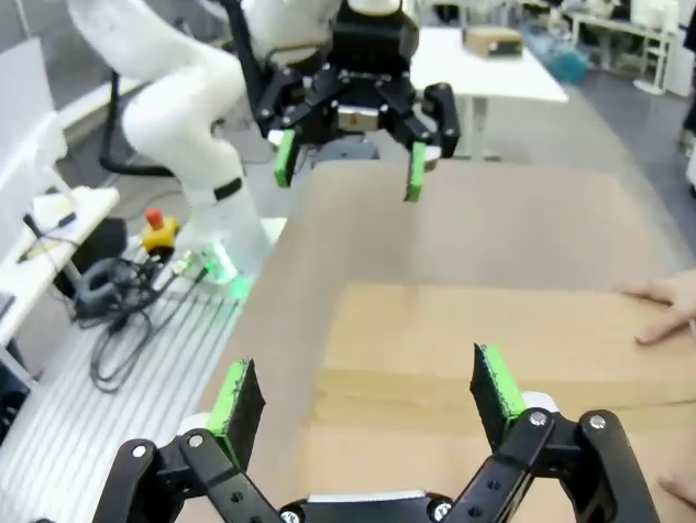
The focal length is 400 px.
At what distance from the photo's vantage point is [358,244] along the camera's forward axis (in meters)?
0.575

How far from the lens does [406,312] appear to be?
328 mm

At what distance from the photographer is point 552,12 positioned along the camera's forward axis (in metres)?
3.347

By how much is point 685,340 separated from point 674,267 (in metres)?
1.803

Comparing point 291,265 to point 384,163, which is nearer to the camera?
point 291,265

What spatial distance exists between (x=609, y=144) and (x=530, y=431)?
3.106 m

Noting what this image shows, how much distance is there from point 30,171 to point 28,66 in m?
0.318

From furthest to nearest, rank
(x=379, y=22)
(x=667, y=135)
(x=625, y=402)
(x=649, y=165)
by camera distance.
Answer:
(x=667, y=135) → (x=649, y=165) → (x=379, y=22) → (x=625, y=402)

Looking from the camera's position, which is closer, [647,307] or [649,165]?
[647,307]

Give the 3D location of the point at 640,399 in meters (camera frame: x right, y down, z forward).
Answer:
(0.223, 0.103, 0.235)

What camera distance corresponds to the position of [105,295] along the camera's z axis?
27.54 inches

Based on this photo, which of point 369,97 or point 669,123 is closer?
point 369,97

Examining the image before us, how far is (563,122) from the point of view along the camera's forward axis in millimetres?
2679

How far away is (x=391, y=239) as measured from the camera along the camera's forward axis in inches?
22.62

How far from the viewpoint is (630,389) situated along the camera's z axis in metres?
0.244

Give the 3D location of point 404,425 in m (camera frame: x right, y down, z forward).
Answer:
(0.038, 0.110, 0.252)

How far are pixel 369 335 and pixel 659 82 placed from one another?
502.1cm

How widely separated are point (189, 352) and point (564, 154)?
2526 mm

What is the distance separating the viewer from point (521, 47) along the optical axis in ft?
4.582

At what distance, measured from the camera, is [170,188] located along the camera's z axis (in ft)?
8.050

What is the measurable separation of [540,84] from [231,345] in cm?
130.5

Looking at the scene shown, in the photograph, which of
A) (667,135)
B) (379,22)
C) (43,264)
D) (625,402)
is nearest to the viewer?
(625,402)

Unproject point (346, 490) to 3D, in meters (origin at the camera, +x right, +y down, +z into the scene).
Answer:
(-0.001, 0.141, 0.220)
